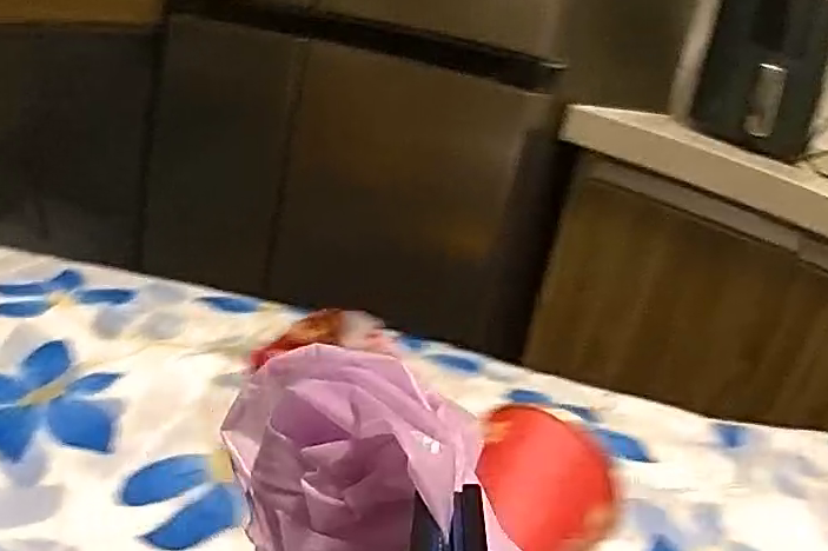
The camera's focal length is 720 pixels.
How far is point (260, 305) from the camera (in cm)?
50.7
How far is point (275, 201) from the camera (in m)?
1.053
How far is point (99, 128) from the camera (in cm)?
115.9
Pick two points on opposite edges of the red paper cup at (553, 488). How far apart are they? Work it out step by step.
True size ≈ 7.3 cm
Edge pixels: (490, 413), (598, 542)
Size in the image = √((598 − 490)² + (542 − 413)²) = 168 px
